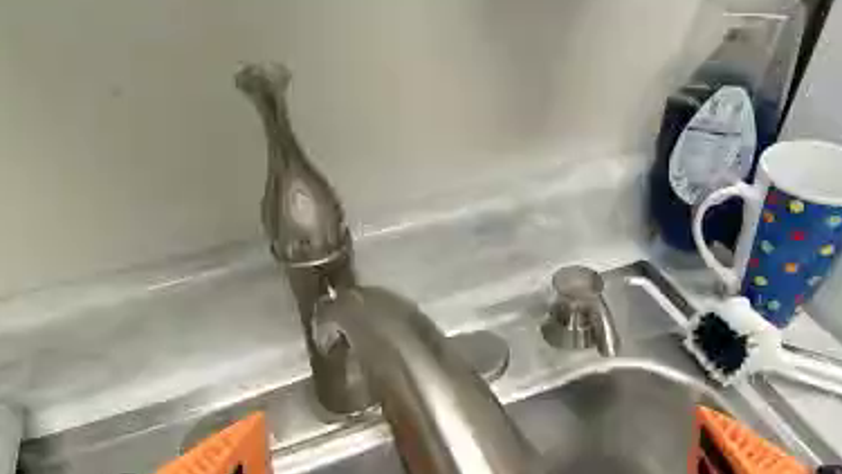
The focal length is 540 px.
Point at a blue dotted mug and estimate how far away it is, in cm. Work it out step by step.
Location: (816, 192)
Edge pixels: (751, 185), (841, 255)
Size in the image = √((841 - 751)² + (255 - 185)²) = 114 px
Actual size ≈ 8.5 cm
Distance = focal length × actual size / size in the image = 540 × 8.5 / 114 = 40.3 cm
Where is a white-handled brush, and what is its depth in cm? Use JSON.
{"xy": [735, 342], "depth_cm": 41.3}
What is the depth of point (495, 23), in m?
0.387
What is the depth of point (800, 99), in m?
0.455
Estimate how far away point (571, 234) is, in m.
0.520
